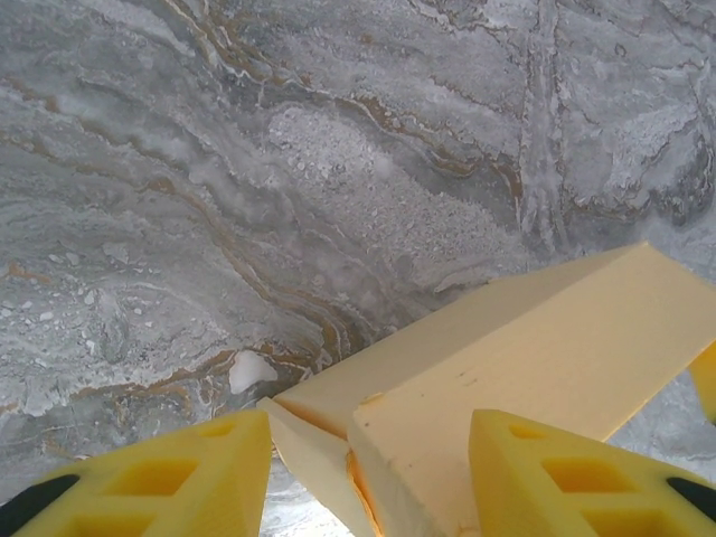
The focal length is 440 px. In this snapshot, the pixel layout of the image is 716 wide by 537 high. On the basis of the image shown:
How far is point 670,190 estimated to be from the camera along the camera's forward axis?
363 mm

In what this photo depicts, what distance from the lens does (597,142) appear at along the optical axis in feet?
1.075

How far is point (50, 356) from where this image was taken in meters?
0.167

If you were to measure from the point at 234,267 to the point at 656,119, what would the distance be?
0.369 meters

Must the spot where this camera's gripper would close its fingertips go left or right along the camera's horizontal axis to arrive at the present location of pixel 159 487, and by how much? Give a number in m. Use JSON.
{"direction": "left", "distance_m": 0.035}

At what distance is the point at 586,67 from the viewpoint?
33.2 centimetres

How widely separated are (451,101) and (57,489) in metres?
0.266

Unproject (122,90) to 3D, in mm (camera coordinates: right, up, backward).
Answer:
(-104, 78, -188)

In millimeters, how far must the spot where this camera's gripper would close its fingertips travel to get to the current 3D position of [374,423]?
10

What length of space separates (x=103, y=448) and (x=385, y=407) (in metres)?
0.131

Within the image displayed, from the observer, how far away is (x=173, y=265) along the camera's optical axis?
0.623 ft

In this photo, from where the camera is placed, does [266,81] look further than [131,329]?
Yes

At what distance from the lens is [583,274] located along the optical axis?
157 millimetres

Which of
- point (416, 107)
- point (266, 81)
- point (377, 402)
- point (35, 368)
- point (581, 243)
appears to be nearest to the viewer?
point (377, 402)

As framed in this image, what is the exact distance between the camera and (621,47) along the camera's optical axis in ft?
1.162

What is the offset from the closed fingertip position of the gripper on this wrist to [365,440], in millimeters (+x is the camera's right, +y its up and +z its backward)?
(-1, -5, -9)

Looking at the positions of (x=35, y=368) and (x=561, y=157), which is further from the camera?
(x=561, y=157)

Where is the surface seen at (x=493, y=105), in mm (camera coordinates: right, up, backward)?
(85, 106, -284)

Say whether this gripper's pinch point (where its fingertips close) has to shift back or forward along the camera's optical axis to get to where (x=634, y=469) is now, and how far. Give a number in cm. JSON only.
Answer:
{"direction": "back", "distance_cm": 2.8}

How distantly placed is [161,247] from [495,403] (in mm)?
149

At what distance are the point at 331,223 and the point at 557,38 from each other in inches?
9.32

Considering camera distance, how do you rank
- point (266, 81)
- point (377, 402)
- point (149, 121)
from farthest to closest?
point (266, 81) > point (149, 121) > point (377, 402)

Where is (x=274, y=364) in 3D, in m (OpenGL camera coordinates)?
(-0.041, -0.044, -0.204)

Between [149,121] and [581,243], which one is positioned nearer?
[149,121]

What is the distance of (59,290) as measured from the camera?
0.171 meters

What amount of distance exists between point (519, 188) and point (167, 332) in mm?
226

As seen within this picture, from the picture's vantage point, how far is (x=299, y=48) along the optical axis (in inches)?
8.96
